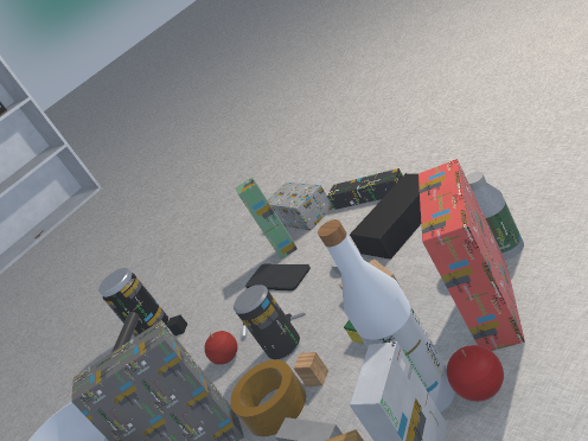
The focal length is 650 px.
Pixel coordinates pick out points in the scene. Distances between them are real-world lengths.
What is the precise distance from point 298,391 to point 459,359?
276 mm

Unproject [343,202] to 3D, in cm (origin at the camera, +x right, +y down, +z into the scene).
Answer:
(10.8, -4.1, 142.6)

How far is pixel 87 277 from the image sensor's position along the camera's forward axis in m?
1.868

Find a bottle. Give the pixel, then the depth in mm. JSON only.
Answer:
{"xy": [384, 313], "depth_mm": 787}

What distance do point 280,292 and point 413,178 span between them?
1.132 feet

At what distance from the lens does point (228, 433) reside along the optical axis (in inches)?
39.57

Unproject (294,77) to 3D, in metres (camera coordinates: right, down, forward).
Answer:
(0.003, -0.538, 2.423)

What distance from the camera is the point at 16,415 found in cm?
143.3

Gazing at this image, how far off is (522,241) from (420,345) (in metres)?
0.321

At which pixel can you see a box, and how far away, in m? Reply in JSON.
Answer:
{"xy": [390, 219], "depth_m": 1.202}

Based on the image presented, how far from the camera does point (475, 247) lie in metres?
0.813

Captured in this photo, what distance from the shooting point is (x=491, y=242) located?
3.106ft

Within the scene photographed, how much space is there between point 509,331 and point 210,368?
56.3 centimetres

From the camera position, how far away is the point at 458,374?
826 mm

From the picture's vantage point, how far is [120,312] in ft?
4.447

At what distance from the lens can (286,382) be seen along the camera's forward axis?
0.992 meters
